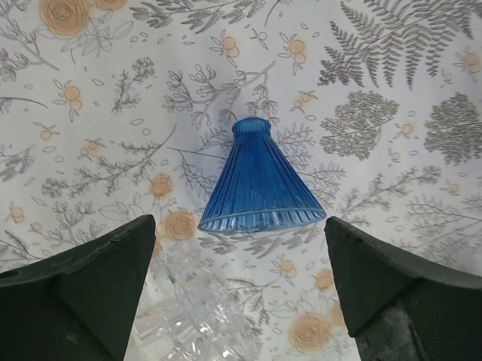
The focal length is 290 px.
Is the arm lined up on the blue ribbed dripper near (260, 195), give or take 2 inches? Yep.
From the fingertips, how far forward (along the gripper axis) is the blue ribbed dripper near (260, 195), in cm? 3.6 centimetres.
